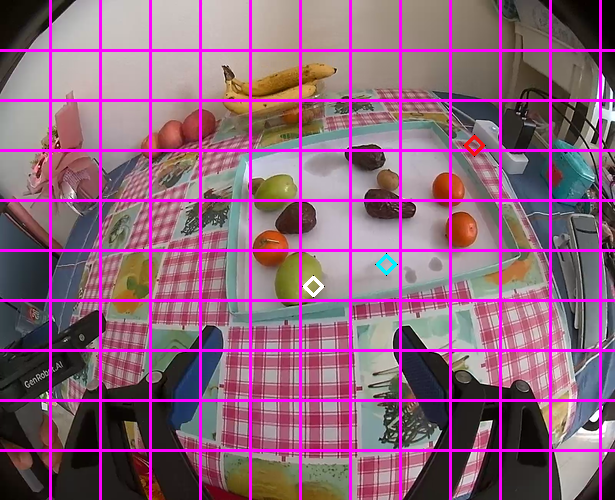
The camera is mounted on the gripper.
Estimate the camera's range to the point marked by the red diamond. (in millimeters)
~265mm
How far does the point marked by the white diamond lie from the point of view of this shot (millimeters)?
~202mm
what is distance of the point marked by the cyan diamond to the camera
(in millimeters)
~217mm
